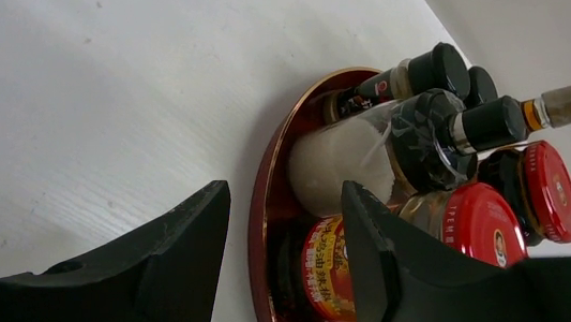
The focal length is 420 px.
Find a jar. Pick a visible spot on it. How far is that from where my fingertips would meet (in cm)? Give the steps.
Where the fingertips would meet: at (284, 190), depth ≈ 14.9 cm
Jar: at (416, 145), depth ≈ 21.7 cm
Ahead = object depth − fingertip depth = 21.7 − 14.9 = 6.8 cm
Right of the fingertips ≈ 6.6 cm
Down from the fingertips ≈ -1.6 cm
Straight-line distance = √(ahead² + right² + down²) = √(6.8² + 6.6² + (-1.6)²) = 9.6 cm
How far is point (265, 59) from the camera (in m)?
0.309
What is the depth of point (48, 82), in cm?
20.1
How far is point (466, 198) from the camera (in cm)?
17.3
